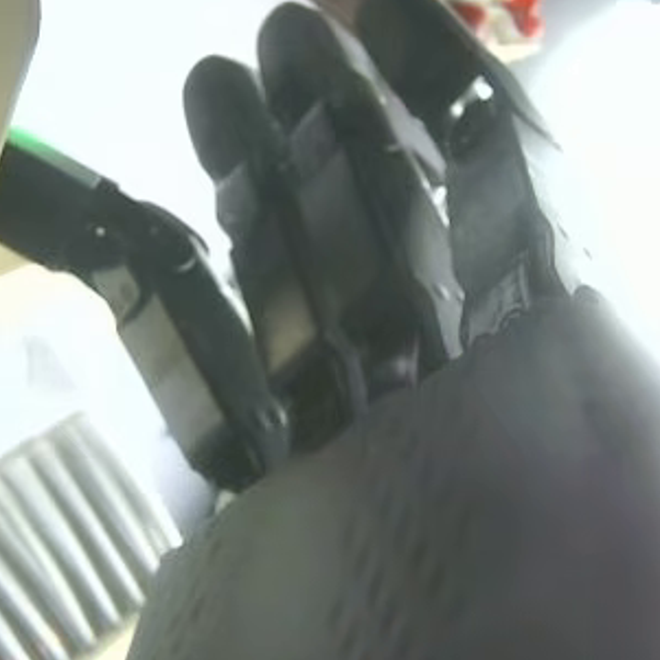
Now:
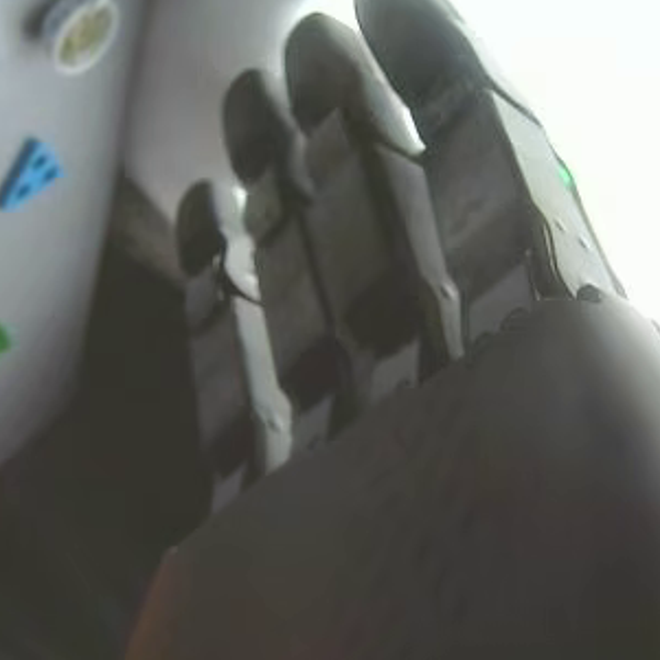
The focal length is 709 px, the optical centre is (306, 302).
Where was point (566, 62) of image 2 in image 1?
out of view
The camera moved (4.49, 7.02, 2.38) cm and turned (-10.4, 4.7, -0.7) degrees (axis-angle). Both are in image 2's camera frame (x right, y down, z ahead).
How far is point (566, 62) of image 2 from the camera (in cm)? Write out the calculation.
In image 1: out of view, so can't triangulate
Estimated depth ≈ 36.5 cm
